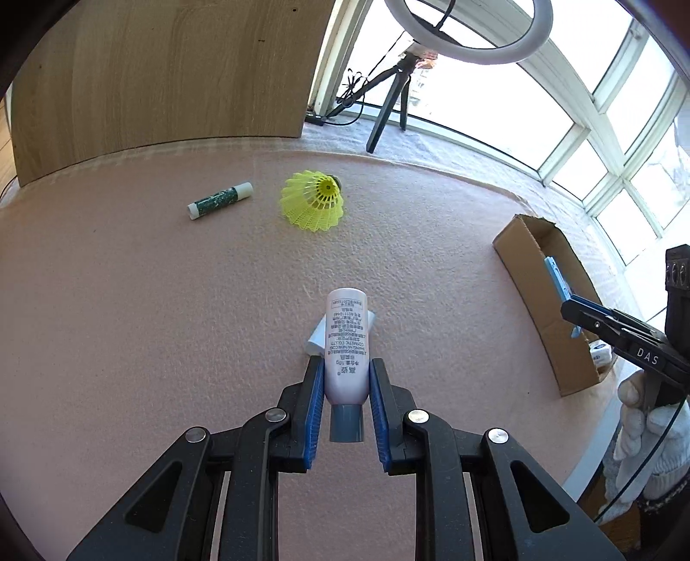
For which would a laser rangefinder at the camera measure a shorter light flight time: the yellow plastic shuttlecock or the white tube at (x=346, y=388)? The white tube
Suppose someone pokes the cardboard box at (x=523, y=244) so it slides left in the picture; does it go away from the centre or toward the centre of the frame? Toward the centre
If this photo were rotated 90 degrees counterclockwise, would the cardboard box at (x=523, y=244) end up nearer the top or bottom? Top
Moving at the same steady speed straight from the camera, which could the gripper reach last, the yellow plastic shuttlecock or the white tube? The yellow plastic shuttlecock
